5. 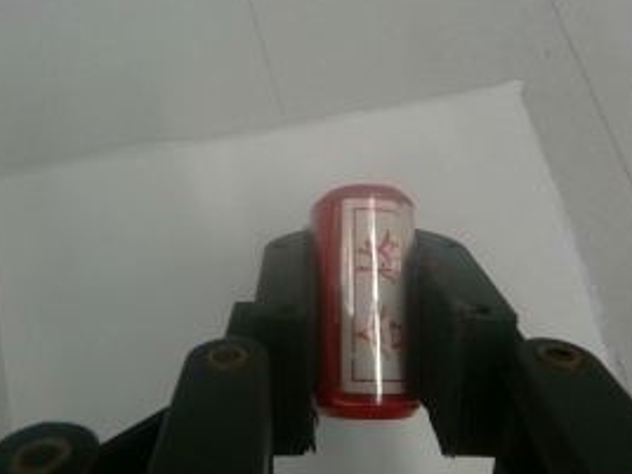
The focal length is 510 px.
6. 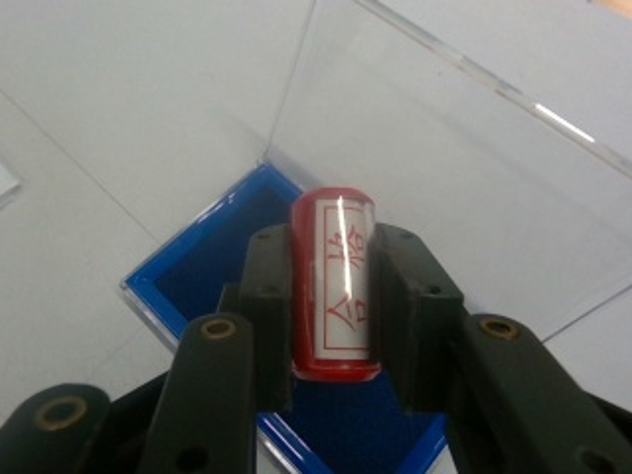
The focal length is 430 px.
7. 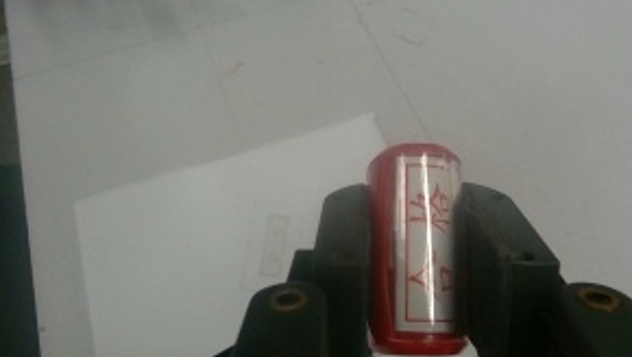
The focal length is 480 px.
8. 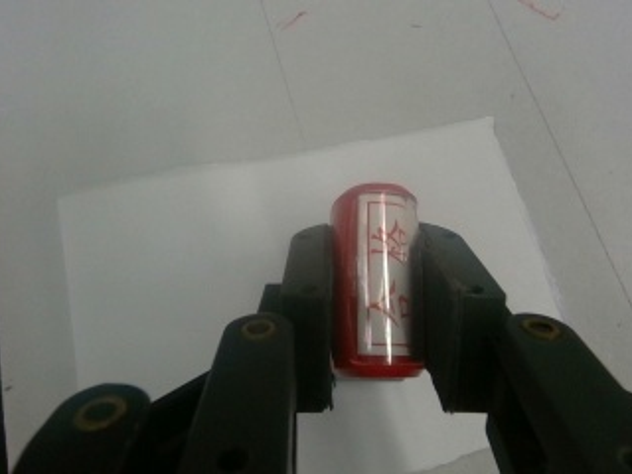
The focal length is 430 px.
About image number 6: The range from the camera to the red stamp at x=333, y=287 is 0.09 meters.
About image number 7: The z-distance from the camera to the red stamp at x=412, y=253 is 0.09 meters.
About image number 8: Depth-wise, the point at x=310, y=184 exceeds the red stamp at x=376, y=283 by 0.06 meters.
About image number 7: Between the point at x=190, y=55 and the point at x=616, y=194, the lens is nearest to the point at x=616, y=194.
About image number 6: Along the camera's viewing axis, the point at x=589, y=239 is 0.21 meters out.
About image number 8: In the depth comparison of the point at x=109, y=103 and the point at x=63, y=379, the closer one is the point at x=63, y=379.
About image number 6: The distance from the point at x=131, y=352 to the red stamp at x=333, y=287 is 0.12 meters.
